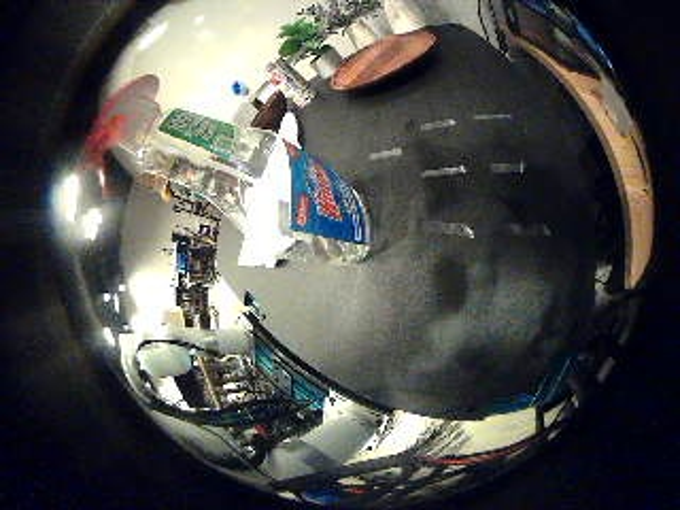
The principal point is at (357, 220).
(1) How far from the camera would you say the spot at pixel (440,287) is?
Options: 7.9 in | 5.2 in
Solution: 5.2 in
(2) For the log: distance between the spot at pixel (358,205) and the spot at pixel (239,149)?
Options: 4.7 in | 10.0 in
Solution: 4.7 in
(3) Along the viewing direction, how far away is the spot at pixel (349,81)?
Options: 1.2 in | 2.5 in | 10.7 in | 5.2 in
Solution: 10.7 in
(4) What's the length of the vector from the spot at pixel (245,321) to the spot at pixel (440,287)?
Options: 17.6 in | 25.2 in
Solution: 25.2 in
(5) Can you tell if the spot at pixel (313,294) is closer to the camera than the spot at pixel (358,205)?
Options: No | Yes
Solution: No
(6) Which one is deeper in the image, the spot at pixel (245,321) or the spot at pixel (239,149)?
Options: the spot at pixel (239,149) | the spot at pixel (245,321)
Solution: the spot at pixel (245,321)
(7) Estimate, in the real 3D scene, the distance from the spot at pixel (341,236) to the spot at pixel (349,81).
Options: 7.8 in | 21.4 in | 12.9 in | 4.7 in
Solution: 12.9 in
